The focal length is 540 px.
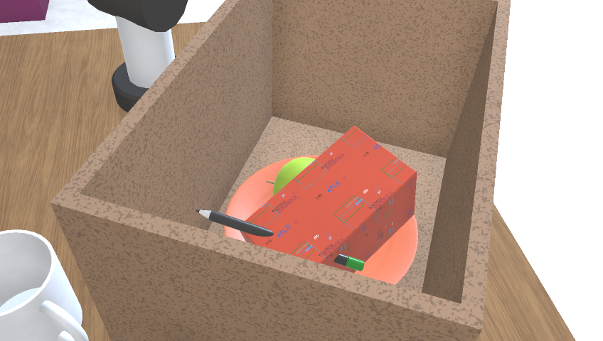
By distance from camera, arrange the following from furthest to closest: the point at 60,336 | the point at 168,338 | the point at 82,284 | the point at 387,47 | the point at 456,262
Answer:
the point at 387,47
the point at 82,284
the point at 60,336
the point at 168,338
the point at 456,262

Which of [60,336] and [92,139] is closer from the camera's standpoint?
[60,336]

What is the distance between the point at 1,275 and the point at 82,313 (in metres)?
0.080

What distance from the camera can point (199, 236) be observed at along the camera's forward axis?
0.316 meters

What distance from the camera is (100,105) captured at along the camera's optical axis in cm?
73.5

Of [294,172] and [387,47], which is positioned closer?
[294,172]

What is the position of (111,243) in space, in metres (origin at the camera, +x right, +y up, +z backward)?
(-0.120, -0.046, -0.340)

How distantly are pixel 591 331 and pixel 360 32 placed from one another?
3.288ft

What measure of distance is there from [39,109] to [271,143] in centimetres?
31.9

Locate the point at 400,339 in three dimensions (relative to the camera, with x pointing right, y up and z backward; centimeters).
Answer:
(5.7, -9.8, -31.2)

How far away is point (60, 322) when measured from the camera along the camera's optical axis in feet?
1.412

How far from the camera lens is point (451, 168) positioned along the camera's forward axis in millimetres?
576

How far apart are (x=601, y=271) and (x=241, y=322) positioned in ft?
4.153

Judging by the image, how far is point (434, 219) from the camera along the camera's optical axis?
61.5 centimetres

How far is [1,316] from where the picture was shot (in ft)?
1.360

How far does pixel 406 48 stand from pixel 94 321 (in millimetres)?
428

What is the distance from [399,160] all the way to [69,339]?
0.323m

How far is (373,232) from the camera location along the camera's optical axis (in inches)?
16.89

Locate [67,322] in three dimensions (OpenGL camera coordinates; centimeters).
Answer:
(-18.7, -12.2, -43.1)

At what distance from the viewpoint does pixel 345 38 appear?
2.011 ft

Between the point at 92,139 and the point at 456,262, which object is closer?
the point at 456,262

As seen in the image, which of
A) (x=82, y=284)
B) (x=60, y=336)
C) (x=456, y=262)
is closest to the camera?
(x=456, y=262)

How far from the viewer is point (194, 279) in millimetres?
339
